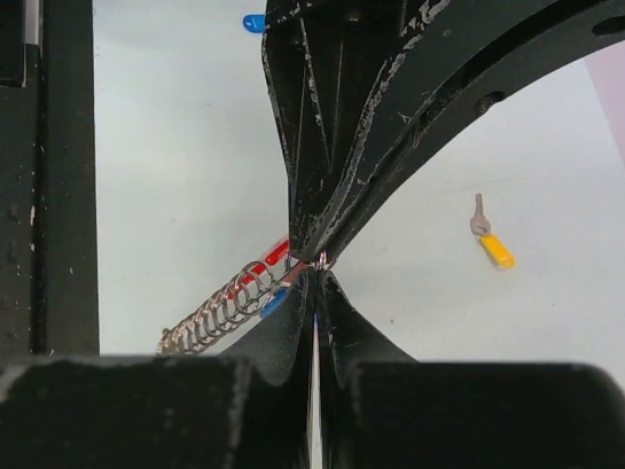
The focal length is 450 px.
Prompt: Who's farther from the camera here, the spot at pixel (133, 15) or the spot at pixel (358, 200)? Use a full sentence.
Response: Of the spot at pixel (133, 15) and the spot at pixel (358, 200), the one with the larger depth is the spot at pixel (133, 15).

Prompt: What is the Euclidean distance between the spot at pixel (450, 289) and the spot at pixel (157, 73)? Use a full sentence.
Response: The distance separating the spot at pixel (450, 289) and the spot at pixel (157, 73) is roughly 13.8 in.

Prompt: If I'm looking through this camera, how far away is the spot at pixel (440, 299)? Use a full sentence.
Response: Measured from the camera, the spot at pixel (440, 299) is 17.6 in away.

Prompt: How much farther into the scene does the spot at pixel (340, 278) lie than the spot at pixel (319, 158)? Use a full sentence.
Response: Relative to the camera, the spot at pixel (340, 278) is deeper than the spot at pixel (319, 158) by 10.5 in.

